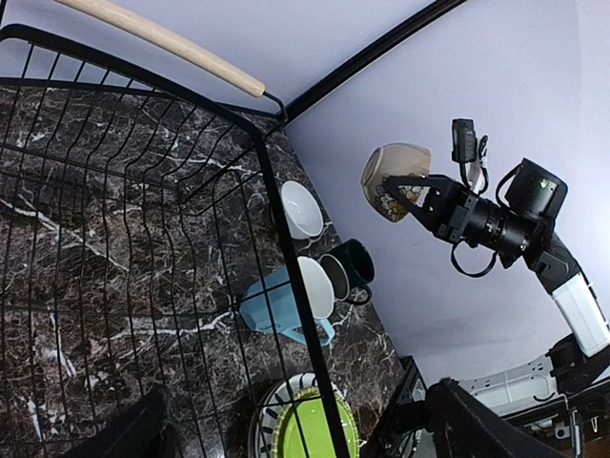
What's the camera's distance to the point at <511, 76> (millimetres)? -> approximately 564 millimetres
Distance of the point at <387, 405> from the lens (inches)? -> approximately 23.8 inches
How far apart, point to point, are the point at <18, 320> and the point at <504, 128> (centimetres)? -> approximately 86.3 centimetres
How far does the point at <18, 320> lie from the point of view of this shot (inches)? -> approximately 8.5 inches
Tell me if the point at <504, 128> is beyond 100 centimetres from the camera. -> no
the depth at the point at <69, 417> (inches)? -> approximately 8.3 inches
